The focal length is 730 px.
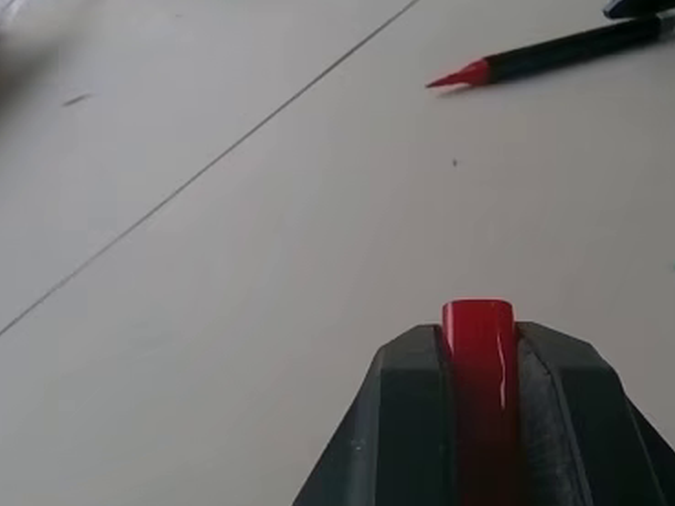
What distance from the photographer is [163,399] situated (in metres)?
0.22

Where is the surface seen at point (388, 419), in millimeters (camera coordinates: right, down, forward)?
(5, 16, 70)

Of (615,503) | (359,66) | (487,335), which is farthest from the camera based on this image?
(359,66)

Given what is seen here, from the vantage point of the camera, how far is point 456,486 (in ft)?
0.21

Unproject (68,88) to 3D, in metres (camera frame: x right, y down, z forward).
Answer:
(-0.144, -0.089, 0.409)

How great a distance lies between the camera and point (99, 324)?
260mm

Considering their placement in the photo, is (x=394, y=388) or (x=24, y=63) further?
(x=24, y=63)

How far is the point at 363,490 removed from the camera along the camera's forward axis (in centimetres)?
6.4

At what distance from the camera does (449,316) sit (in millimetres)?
93

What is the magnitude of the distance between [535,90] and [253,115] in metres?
0.13

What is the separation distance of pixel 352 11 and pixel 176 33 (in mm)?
108

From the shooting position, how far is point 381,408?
0.234 ft

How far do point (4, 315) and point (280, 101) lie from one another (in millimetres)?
153

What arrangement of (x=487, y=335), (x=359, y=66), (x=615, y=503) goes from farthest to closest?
1. (x=359, y=66)
2. (x=487, y=335)
3. (x=615, y=503)

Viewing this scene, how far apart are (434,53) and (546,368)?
0.29 meters

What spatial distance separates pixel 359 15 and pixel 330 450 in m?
0.36

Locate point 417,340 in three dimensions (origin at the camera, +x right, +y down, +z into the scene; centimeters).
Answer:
(1.0, 1.1, 8.7)

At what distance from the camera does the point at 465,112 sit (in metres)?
0.30

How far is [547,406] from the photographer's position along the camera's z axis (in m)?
0.07

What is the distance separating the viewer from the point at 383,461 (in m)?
0.07

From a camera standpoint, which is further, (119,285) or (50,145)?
(50,145)

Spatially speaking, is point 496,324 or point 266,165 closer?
point 496,324

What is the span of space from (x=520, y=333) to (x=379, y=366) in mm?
22
